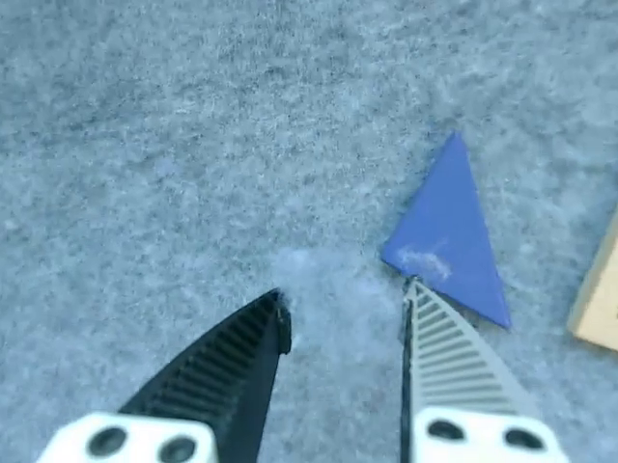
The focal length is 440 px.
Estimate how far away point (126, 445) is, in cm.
7.1
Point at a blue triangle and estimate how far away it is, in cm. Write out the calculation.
Position in the image: (446, 232)
Opposite edges: (380, 257), (487, 229)
Size in pixels = √((487 - 380)² + (257 - 229)²) = 111 px
Real size ≈ 3.5 cm
Depth = focal length × real size / size in pixels = 440 × 3.5 / 111 = 13.9 cm
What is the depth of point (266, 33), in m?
0.15
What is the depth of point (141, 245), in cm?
16.7
